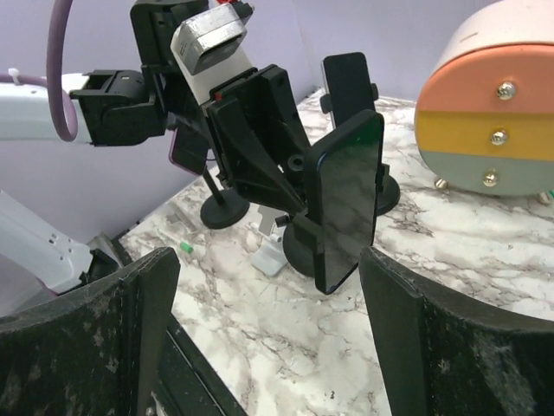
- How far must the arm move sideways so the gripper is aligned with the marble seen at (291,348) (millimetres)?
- It comes to 23 millimetres right.
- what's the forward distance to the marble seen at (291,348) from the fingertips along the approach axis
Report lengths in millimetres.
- Looks like 79 millimetres.
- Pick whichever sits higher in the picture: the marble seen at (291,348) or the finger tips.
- The finger tips are higher in the picture.
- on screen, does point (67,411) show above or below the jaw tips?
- Point (67,411) appears below the jaw tips in the camera image.
